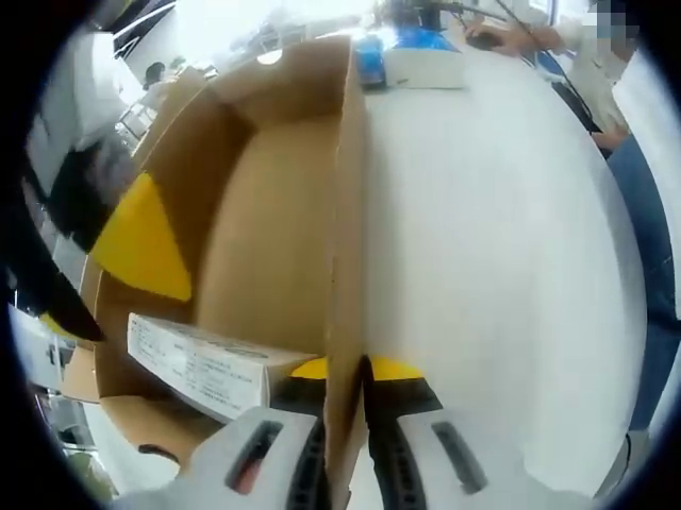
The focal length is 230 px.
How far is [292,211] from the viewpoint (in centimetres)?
16.7

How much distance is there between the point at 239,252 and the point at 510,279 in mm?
201

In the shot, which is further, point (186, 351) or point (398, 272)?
point (398, 272)

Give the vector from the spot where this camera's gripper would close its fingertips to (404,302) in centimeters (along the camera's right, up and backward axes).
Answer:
(3.6, 2.3, -1.2)

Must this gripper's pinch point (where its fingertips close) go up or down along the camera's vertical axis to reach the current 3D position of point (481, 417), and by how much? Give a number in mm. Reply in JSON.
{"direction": "down", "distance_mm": 51}

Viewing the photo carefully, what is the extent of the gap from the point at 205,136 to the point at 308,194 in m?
0.12

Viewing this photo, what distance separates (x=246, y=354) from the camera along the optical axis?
7.9 centimetres

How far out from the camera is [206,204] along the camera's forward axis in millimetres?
174

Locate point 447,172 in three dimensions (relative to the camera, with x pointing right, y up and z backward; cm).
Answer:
(7.7, 7.0, -16.1)

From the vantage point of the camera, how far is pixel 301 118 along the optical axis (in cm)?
20.2

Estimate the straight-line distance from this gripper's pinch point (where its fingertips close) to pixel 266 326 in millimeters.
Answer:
58

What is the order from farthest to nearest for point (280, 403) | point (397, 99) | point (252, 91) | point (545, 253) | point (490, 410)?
point (397, 99), point (252, 91), point (545, 253), point (490, 410), point (280, 403)

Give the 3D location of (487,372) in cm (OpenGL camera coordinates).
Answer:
(8.6, -7.2, -11.0)

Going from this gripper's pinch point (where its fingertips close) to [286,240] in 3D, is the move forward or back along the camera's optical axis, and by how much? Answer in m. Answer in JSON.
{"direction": "forward", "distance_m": 0.036}

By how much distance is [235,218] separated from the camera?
177mm

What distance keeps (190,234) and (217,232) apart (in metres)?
0.03

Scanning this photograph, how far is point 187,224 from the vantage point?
0.15 metres

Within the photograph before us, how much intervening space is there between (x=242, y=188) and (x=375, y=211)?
127 mm

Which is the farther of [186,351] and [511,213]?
[511,213]

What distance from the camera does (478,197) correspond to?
0.15 meters

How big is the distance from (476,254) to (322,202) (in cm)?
11.7

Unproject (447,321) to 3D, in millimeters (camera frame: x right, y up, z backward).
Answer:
(59, -39, -127)

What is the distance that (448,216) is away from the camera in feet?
0.49

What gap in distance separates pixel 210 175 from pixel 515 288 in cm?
27.1

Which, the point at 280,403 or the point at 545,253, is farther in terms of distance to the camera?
the point at 545,253

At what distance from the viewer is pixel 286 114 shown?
19.4 cm

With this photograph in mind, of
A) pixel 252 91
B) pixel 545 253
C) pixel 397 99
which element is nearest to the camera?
pixel 545 253
